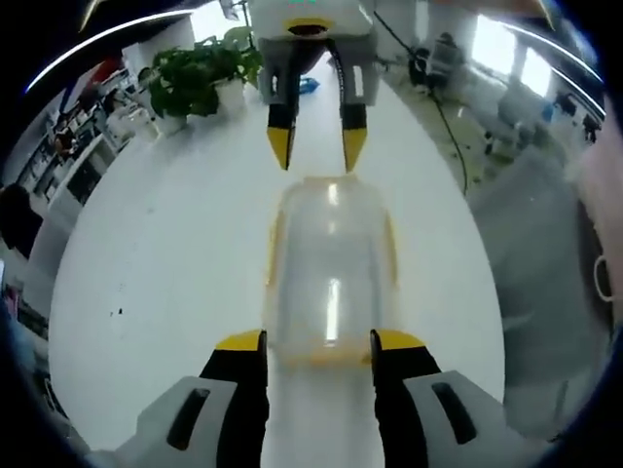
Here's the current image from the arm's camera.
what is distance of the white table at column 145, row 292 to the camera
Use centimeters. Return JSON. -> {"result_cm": 22.9}
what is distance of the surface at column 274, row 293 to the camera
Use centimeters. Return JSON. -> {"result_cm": 23.0}
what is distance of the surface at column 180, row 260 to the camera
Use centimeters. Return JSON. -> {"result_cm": 25.7}
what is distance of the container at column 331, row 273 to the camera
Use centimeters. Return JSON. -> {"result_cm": 24.0}
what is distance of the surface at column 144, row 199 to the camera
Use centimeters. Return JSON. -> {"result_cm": 34.4}
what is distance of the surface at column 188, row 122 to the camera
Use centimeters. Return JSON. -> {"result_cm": 54.5}
